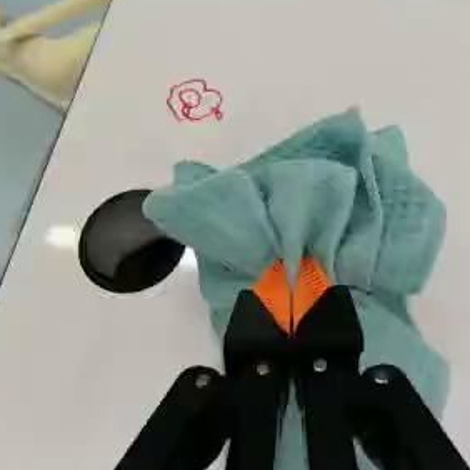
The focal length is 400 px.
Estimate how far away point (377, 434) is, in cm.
11.8
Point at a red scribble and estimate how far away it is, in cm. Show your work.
Location: (194, 100)
Opposite edges: (167, 102), (220, 98)
Size in the image = √((220 − 167)² + (102 − 98)²) = 53 px
Actual size ≈ 5.1 cm
Distance = focal length × actual size ÷ size in the image = 400 × 5.1 ÷ 53 = 38.5 cm
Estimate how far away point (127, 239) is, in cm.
32.9
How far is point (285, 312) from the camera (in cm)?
15.3
